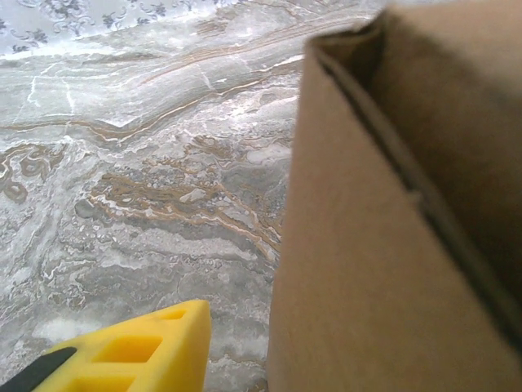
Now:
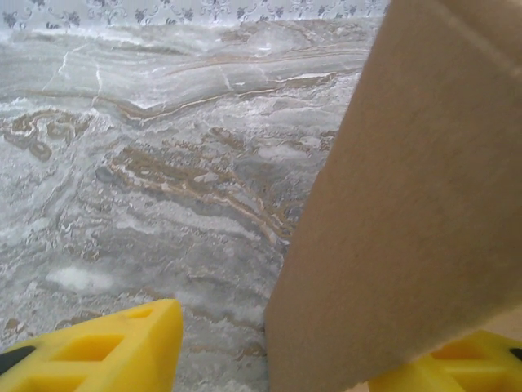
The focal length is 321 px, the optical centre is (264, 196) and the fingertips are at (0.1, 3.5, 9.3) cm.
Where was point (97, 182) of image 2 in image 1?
[77, 219]
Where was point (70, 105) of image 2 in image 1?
[42, 136]
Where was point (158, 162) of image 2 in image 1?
[140, 185]
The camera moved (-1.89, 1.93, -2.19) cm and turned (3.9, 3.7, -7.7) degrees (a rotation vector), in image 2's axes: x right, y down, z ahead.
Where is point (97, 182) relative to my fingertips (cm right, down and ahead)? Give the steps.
Same point in image 1: (77, 219)
Lens distortion: small
Without the rotation = (77, 219) rotated by (-3.9, -3.7, 7.7) degrees = (44, 214)
Parallax in x = 44 - 97 = -53 px
Pixels from centre = 44 - 264 = -220 px
Depth = (focal length × move right - pixels from centre × move ahead) / parallax = (321 × (-1.89) - (-220) × (-2.19)) / (-53) = (-606.69 - 481.8) / (-53) = -1088.49 / (-53) = 20.5 cm
Right of the camera = (x - centre x) × depth / focal length = (97 - 264) × 20.5 / 321 = -10.7 cm
Down from the camera = (y - centre y) × depth / focal length = (182 - 196) × 20.5 / 321 = -0.9 cm
Offset = (right, down, depth) - fingertips = (-10.7, -0.9, 20.5) - (0.1, 3.5, 9.3) = (-10.8, -4.4, 11.2) cm
Would closing now pinch that exact spot? no
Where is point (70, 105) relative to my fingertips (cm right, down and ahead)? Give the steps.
Same point in image 1: (42, 136)
Lens distortion: small
Without the rotation = (42, 136) rotated by (-3.9, -3.7, 7.7) degrees = (22, 125)
Parallax in x = 22 - 70 = -48 px
Pixels from centre = 22 - 264 = -242 px
Depth = (focal length × move right - pixels from centre × move ahead) / parallax = (321 × (-1.89) - (-242) × (-2.19)) / (-48) = (-606.69 - 529.98) / (-48) = -1136.67 / (-48) = 23.7 cm
Right of the camera ≈ -14.5 cm
Down from the camera ≈ -6.8 cm
Offset = (right, down, depth) - fingertips = (-14.5, -6.8, 23.7) - (0.1, 3.5, 9.3) = (-14.6, -10.3, 14.4) cm
Would closing now pinch that exact spot? no
